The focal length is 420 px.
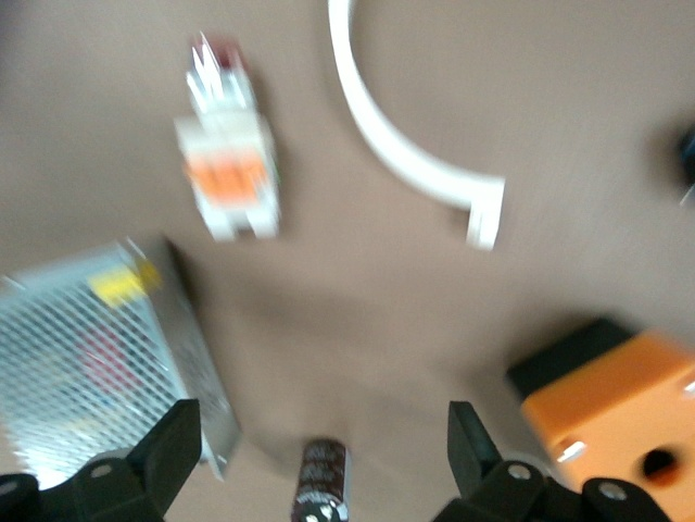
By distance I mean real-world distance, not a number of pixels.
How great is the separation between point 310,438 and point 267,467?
0.033m

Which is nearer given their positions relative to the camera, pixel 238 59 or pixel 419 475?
pixel 238 59

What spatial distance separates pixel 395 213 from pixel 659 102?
0.453 ft

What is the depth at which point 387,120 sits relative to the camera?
20.8 cm

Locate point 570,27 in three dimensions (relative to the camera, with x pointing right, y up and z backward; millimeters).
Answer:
(103, 112, -196)

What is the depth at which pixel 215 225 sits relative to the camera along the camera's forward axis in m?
0.200

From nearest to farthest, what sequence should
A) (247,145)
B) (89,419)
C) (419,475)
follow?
(247,145)
(89,419)
(419,475)

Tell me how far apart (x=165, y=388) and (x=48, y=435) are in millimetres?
70

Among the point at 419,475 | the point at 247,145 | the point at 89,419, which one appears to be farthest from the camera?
the point at 419,475

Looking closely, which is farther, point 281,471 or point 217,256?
point 281,471

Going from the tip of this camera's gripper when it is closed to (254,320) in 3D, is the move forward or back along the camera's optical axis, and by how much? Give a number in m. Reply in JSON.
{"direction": "forward", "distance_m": 0.069}

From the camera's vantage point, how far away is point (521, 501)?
9.3 cm

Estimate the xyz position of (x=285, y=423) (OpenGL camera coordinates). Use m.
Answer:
(-0.039, -0.093, -0.248)

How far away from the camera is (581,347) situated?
219 millimetres

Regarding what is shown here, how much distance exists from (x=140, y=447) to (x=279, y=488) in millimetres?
168

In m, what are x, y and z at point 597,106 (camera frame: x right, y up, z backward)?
(0.121, 0.078, -0.204)

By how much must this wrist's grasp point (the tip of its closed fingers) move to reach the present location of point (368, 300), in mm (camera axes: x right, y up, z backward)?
(20, 43, -65)

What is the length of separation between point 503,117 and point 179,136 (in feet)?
0.534

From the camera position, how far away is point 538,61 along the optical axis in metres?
0.200

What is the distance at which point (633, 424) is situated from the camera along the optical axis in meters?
0.182

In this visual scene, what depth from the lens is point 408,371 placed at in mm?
239

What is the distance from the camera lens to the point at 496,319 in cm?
23.0

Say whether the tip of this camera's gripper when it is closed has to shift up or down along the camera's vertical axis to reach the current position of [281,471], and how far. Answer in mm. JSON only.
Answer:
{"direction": "down", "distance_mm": 63}

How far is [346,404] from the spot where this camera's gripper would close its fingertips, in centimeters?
8.2

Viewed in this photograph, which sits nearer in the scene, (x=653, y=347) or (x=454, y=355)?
(x=653, y=347)

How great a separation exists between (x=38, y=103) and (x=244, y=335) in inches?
6.25

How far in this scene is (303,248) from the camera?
22.4 cm
